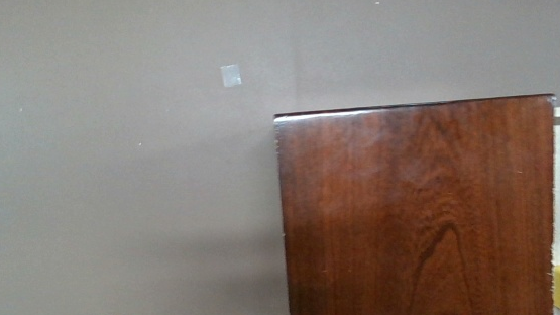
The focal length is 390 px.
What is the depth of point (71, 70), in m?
0.566
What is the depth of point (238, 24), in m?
0.554
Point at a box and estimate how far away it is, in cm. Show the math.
Position in the image: (415, 244)
Endpoints: (287, 270), (549, 251)
Span in pixels = sqrt((549 - 287)^2 + (270 - 251)^2) = 263 px
True span ≈ 25.1 cm
Depth = focal length * true span / span in pixels = 390 * 25.1 / 263 = 37.2 cm
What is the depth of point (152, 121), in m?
0.572
